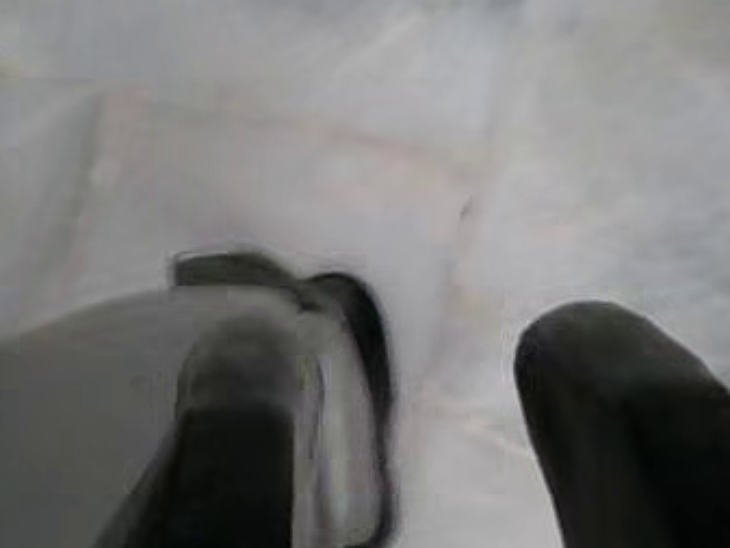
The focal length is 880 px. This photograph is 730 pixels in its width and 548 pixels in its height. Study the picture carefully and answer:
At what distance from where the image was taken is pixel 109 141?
636 mm

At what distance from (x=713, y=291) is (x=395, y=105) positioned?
0.820ft

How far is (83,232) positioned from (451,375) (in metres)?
0.29

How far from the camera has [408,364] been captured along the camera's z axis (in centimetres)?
61.9

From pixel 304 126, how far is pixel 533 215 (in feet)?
0.56

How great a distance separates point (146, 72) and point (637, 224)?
36.2 cm

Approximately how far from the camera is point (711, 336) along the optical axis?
1.994 ft

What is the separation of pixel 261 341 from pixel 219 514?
0.03 m

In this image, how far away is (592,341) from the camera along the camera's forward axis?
3.52 inches

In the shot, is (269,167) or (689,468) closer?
(689,468)

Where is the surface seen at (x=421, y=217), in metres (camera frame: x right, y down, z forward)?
(0.038, -0.039, 0.615)

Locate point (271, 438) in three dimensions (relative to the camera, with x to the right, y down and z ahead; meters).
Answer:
(-0.008, 0.014, 0.074)

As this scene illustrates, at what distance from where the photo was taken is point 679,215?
60.5 cm

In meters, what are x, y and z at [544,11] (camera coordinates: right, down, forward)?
(0.120, -0.177, 0.609)

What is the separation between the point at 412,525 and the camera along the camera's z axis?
2.034ft

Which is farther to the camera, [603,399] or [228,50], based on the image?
[228,50]

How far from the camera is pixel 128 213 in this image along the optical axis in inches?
25.00

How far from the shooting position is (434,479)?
618mm

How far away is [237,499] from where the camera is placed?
0.214 feet

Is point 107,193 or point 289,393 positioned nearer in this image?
point 289,393

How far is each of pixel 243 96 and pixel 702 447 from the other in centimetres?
58.4
